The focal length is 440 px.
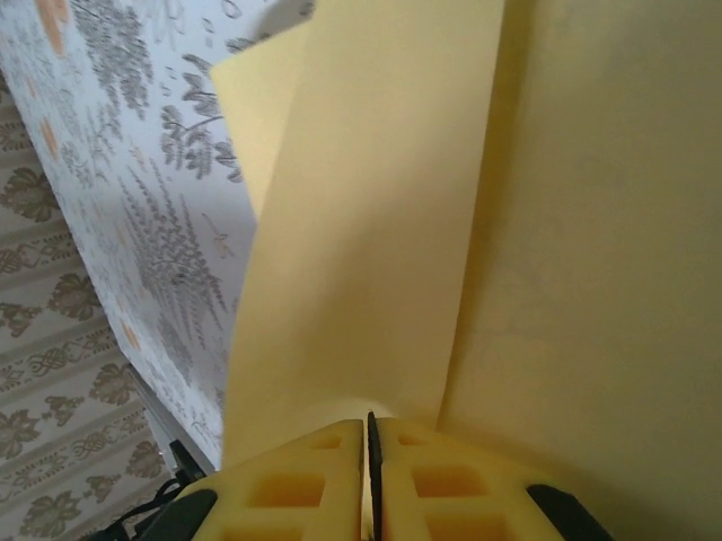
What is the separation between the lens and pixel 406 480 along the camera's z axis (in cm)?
6.5

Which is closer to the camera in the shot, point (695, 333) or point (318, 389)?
point (695, 333)

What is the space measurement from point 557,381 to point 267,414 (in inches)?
3.33

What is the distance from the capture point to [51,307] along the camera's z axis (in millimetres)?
580

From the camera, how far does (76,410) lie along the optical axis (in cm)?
61.5

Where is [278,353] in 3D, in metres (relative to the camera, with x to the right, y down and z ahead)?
(-0.022, 0.021, 0.111)

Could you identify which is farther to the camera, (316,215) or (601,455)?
(316,215)

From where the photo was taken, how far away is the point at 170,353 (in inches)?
12.27

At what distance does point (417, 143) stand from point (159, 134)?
132 millimetres

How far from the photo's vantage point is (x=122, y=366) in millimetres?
648

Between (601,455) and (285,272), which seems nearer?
(601,455)

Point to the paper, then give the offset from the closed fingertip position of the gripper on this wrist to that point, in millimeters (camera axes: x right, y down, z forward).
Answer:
[361,225], offset (-2, -44, -13)

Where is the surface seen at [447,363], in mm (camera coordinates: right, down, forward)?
(15, 17, 82)

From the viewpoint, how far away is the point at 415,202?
7.1 cm

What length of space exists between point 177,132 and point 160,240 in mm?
86

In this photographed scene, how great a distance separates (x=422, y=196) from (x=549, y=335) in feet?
0.093

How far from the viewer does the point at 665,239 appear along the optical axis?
4.8 cm

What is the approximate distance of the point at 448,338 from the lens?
79 mm
